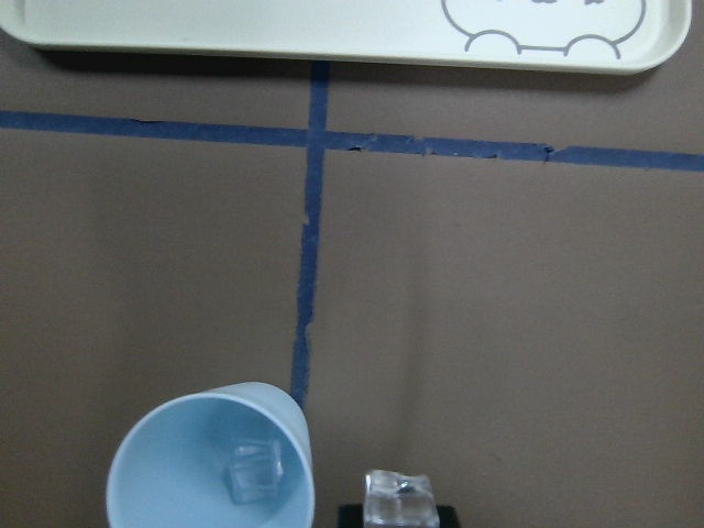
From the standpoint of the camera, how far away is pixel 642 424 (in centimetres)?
27.0

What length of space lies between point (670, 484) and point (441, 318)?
0.149 m

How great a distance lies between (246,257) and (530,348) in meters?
0.160

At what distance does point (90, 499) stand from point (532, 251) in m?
0.271

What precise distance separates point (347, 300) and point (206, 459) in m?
0.107

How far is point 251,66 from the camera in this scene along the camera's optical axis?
281 millimetres

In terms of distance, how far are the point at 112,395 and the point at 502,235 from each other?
22.6 centimetres

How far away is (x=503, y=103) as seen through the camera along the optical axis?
279mm

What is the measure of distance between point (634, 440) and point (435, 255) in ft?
0.472

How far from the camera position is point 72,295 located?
0.902 ft

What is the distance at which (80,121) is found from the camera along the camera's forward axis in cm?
28.0

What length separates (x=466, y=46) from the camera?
280 millimetres

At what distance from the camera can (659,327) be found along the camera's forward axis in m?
0.273

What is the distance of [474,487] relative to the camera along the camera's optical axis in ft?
0.880

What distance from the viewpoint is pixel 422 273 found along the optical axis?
0.275 metres

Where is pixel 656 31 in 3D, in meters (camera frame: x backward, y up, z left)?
(-0.280, 0.128, -0.168)

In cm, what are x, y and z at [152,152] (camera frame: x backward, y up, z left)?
(-27.9, 6.0, 11.0)

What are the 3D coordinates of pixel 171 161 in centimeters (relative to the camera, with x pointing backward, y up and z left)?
(-27.9, 5.5, 10.0)
